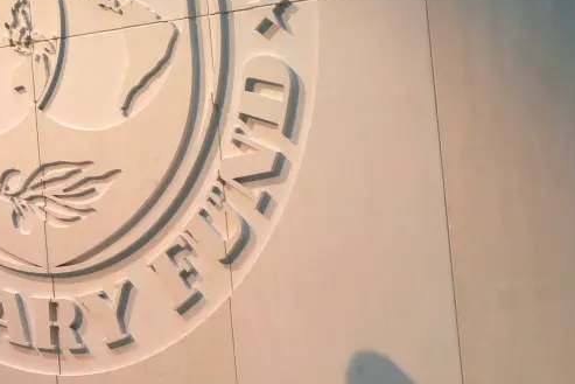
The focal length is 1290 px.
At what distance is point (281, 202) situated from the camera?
150 inches

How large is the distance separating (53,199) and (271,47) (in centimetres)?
104

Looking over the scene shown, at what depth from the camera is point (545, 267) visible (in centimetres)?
330

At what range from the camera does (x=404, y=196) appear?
354 centimetres

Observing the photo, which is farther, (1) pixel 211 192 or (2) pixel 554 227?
(1) pixel 211 192

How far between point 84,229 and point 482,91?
1.54 metres

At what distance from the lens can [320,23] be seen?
12.0 ft

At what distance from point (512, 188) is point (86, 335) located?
5.47 feet

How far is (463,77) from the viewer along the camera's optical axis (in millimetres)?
3409

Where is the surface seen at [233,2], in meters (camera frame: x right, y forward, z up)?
(-0.16, 3.89, 0.57)

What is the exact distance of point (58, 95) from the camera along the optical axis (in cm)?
435

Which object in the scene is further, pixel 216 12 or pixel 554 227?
pixel 216 12

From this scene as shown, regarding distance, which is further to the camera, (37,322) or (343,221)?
(37,322)

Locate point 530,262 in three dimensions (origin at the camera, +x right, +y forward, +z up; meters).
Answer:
(0.62, 3.32, -0.18)

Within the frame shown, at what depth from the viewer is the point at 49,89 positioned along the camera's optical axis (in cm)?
437

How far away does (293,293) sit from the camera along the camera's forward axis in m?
3.78

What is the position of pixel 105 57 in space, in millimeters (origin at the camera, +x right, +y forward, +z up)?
(-598, 4222, 441)

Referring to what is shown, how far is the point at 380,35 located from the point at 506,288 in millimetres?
769

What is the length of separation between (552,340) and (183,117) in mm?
1364

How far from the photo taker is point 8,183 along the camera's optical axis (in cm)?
450

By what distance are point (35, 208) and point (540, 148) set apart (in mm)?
1893
